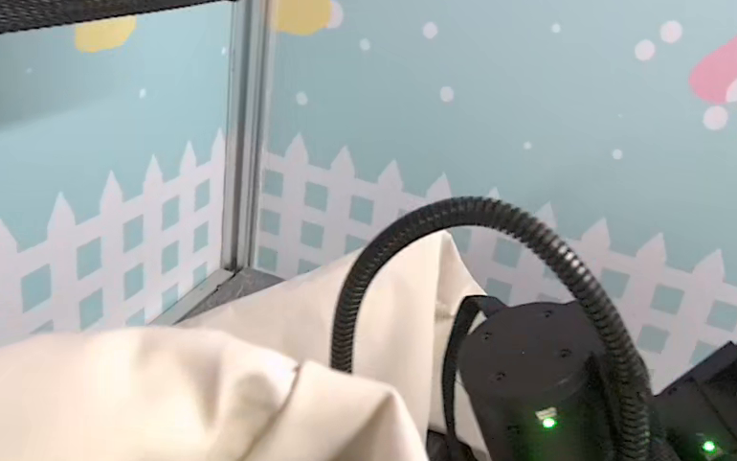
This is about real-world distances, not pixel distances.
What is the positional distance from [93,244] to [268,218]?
266mm

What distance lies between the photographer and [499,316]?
28.6 cm

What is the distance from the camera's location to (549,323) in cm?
26.8

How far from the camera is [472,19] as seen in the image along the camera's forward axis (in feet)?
2.175

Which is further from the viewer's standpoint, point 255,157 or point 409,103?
point 255,157

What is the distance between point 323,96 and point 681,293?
446 millimetres

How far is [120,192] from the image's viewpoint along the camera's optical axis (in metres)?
0.609

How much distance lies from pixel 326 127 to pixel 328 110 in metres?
0.019

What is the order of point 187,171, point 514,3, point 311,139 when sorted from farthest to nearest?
point 311,139
point 187,171
point 514,3

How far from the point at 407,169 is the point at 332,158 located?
0.092 m

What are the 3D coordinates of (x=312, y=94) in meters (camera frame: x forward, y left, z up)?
(0.749, 0.062, 0.146)

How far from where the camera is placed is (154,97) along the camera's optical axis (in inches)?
24.68

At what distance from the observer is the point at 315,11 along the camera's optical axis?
28.22 inches

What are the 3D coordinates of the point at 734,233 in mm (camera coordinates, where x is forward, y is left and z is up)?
(642, -377, -3)

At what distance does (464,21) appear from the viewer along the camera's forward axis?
0.666m

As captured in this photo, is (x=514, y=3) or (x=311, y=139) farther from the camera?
(x=311, y=139)

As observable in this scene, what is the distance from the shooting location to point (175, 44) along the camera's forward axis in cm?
63.6

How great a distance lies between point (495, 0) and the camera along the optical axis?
2.130ft

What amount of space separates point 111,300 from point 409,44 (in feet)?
1.277

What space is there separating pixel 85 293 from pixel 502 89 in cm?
44.9

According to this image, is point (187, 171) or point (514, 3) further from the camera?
point (187, 171)

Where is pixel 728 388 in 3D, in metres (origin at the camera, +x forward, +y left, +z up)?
(0.271, -0.157, -0.064)

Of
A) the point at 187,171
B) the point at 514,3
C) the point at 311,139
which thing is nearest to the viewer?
the point at 514,3
